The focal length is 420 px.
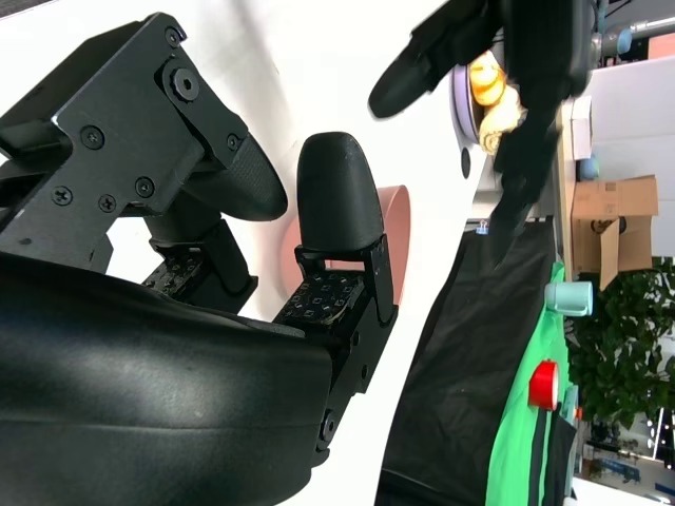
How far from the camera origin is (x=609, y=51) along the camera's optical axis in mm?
2120

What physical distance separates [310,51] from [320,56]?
0.052ft

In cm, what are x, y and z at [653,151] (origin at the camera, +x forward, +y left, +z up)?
(177.8, -135.5, 45.3)

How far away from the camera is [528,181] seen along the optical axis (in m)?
0.245

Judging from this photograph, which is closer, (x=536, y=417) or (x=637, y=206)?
(x=536, y=417)

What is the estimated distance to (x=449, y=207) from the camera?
0.727 m

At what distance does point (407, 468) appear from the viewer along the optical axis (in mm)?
749

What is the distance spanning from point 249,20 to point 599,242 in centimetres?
188.3

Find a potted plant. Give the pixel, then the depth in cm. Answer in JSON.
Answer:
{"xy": [623, 336], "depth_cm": 319.8}

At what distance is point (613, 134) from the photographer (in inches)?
71.39

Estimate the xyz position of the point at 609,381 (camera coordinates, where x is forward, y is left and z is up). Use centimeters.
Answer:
(315.8, -206.4, -96.2)

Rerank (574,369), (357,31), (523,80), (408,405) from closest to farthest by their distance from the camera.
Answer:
(523,80) → (357,31) → (408,405) → (574,369)

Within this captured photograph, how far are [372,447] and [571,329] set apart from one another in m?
3.308

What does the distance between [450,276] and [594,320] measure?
285.3 centimetres

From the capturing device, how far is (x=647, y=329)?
319.6cm

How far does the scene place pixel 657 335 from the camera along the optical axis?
318.7cm

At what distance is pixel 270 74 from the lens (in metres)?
0.344

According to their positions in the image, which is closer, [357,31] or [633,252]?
[357,31]
